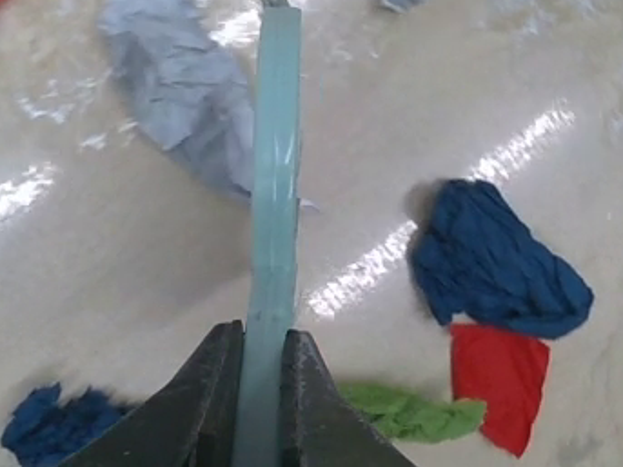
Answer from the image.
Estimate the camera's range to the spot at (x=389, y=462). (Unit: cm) ~8.3 centimeters
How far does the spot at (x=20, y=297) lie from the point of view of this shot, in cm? ~29.4 centimeters
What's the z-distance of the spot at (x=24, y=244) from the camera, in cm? ~29.2 centimeters
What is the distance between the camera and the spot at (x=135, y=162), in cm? ~29.8 centimeters
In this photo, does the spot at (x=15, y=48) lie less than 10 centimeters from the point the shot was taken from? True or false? false
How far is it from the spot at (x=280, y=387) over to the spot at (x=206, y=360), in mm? ~13 millimeters
